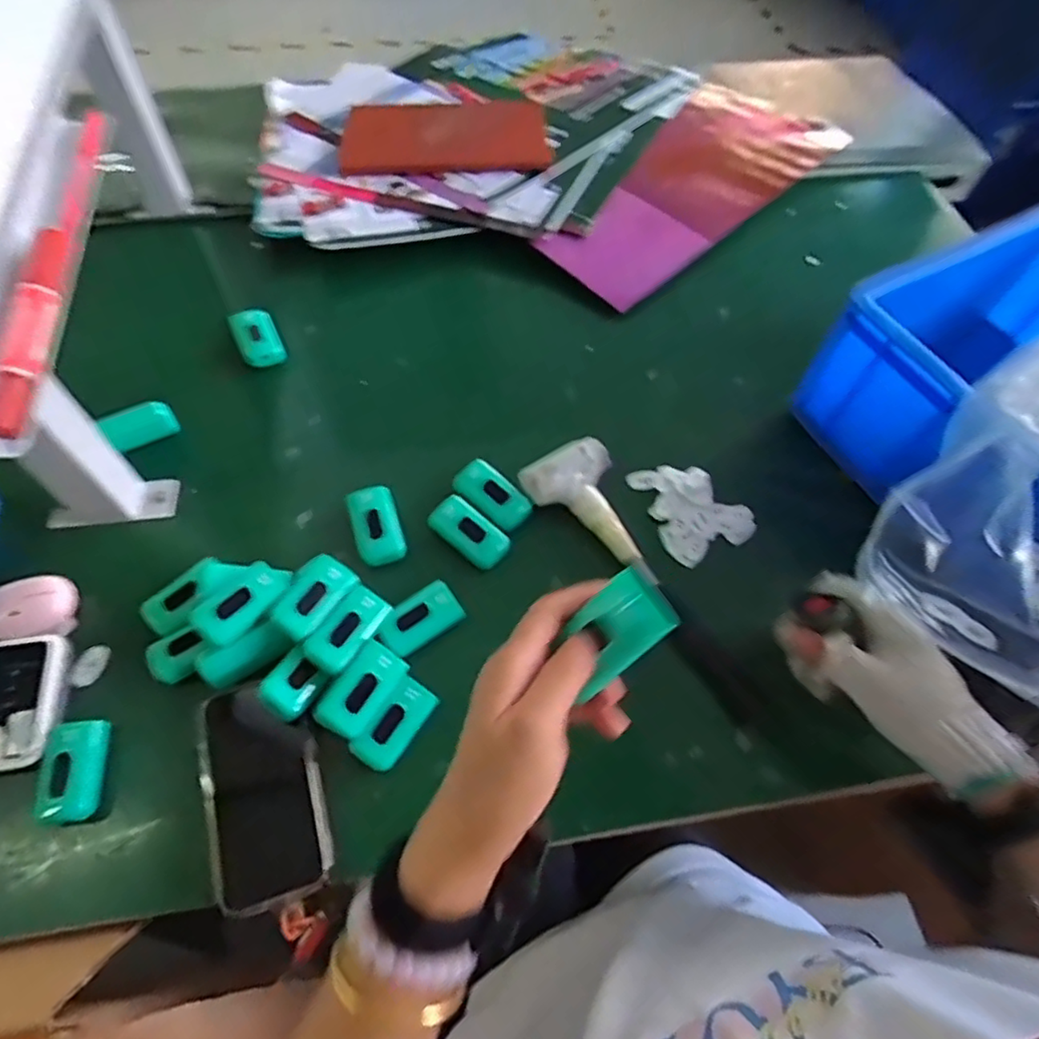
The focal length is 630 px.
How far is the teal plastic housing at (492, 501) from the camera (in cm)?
56.3
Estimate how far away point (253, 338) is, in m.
0.653
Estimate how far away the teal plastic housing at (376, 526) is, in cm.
54.6
